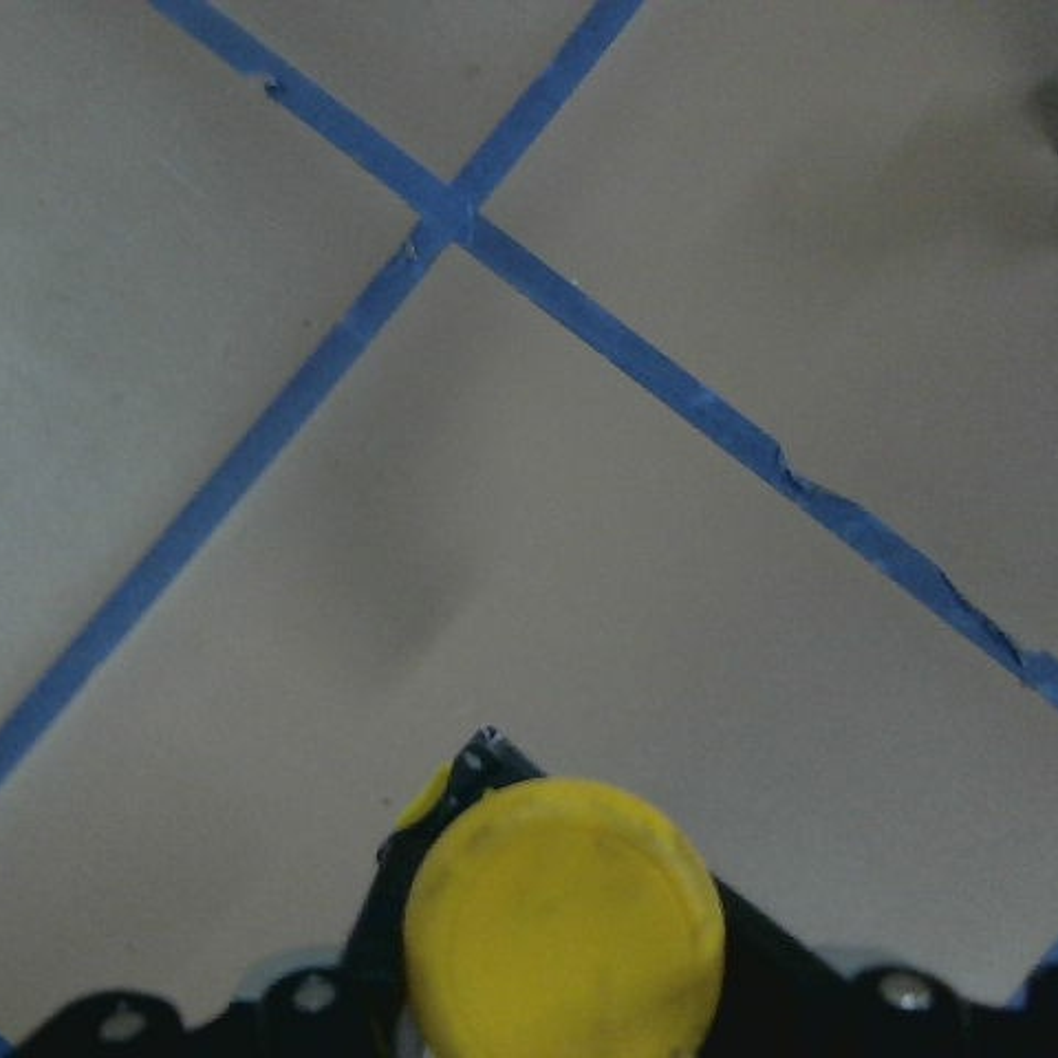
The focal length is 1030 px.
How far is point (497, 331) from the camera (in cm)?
26.5
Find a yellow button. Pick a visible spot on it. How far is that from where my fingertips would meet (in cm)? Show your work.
Where the fingertips would meet: pixel (538, 898), depth ≈ 16.0 cm
Yellow button: pixel (563, 915), depth ≈ 11.9 cm
Forward = object depth − fingertip depth = 11.9 − 16.0 = -4.1 cm
Right of the fingertips ≈ 0.0 cm
Down from the fingertips ≈ -1.3 cm
Total distance = √(forward² + right² + down²) = √((-4.1)² + 0.0² + (-1.3)²) = 4.3 cm
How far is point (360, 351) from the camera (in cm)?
26.5
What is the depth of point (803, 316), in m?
0.264
